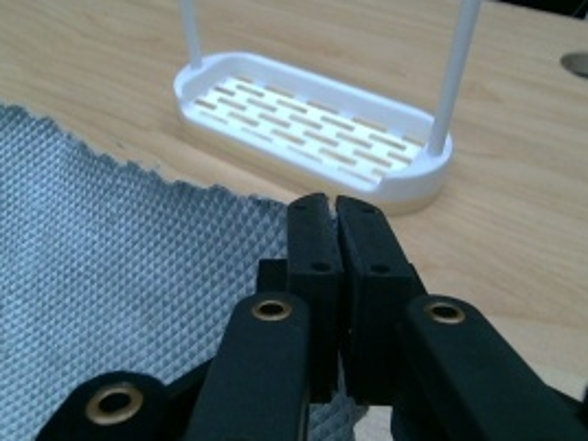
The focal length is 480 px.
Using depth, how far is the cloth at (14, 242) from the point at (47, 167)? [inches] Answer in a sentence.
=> The estimated distance from the point at (47, 167) to the cloth at (14, 242) is 1.2 in.
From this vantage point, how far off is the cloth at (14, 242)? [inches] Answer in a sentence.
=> The distance from the camera to the cloth at (14, 242) is 6.9 in.
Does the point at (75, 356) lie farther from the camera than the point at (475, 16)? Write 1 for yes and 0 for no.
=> 0
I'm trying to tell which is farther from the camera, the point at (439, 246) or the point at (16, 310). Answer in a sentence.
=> As for the point at (439, 246) and the point at (16, 310), the farther away is the point at (439, 246).
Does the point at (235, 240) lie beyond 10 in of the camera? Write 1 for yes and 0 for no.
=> 0
